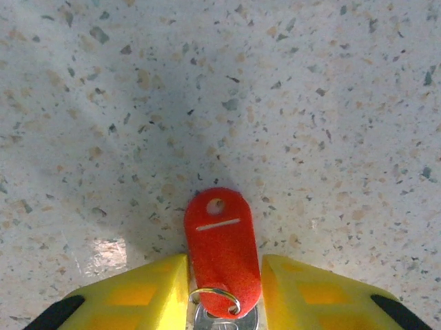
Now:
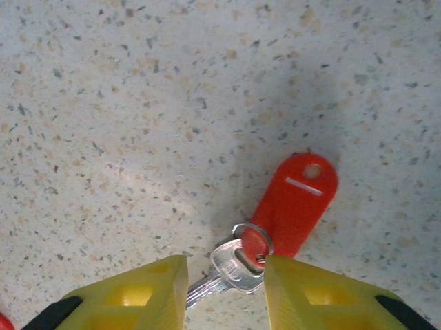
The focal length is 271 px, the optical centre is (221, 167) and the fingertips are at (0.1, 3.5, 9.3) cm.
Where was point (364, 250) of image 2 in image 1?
[333, 241]
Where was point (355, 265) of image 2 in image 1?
[334, 257]
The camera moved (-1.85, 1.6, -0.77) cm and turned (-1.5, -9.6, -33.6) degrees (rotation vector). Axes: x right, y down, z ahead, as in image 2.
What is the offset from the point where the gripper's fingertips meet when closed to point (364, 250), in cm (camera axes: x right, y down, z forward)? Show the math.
Same point in image 1: (333, 241)
Lens distortion: small
Corrected for the turn = (333, 241) rotated by (1.5, 9.6, 33.6) degrees = (323, 305)
Disparity in y = 305 - 250 = 55 px
Pixels from centre = 305 - 167 = 138 px
Depth = (focal length · move down - pixels from centre · move ahead) / disparity = (271 · 1.6 - 138 · (-0.77)) / 55 = (433.6 - (-106.26)) / 55 = 539.86 / 55 = 9.8 cm
Right of the camera = (x - centre x) · depth / focal length = (364 - 221) · 9.8 / 271 = 5.2 cm
Down from the camera = (y - centre y) · depth / focal length = (250 - 167) · 9.8 / 271 = 3.0 cm
From the fingertips = (right, down, depth) - fingertips = (5.2, 3.0, 9.8) - (0.1, 3.5, 9.3) = (5.1, -0.5, 0.5) cm
Between the fingers? no
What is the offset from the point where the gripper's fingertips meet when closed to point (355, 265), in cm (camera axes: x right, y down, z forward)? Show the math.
Same point in image 1: (334, 257)
Lens distortion: small
Corrected for the turn = (334, 257) rotated by (1.5, 9.6, 33.6) degrees = (314, 319)
Disparity in y = 319 - 265 = 54 px
Pixels from centre = 319 - 167 = 152 px
Depth = (focal length · move down - pixels from centre · move ahead) / disparity = (271 · 1.6 - 152 · (-0.77)) / 54 = (433.6 - (-117.04)) / 54 = 550.64 / 54 = 10.2 cm
Right of the camera = (x - centre x) · depth / focal length = (355 - 221) · 10.2 / 271 = 5.0 cm
Down from the camera = (y - centre y) · depth / focal length = (265 - 167) · 10.2 / 271 = 3.7 cm
From the fingertips = (right, down, depth) - fingertips = (5.0, 3.7, 10.2) - (0.1, 3.5, 9.3) = (4.9, 0.2, 0.9) cm
Between the fingers? maybe
